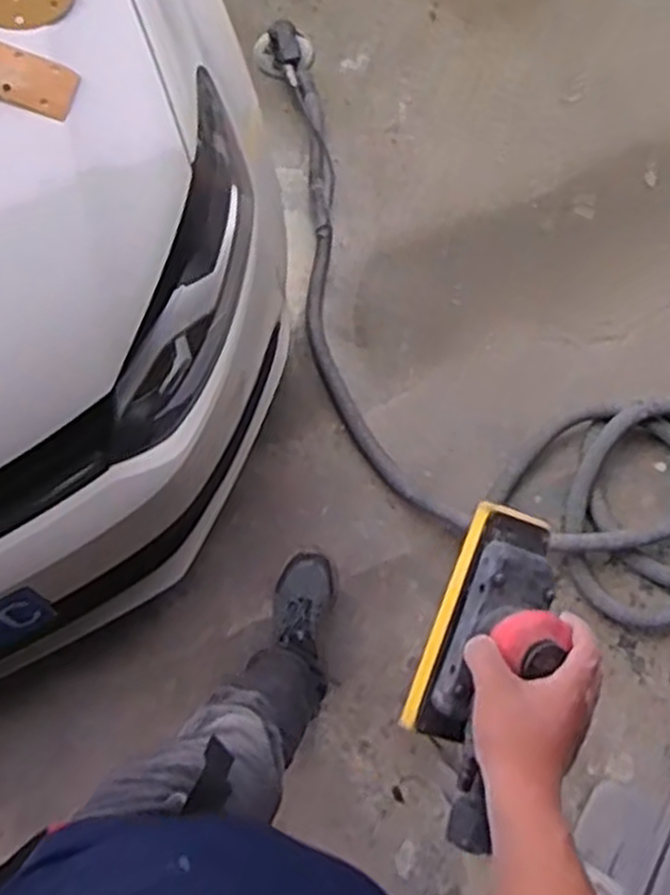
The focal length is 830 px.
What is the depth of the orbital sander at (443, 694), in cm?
63.4
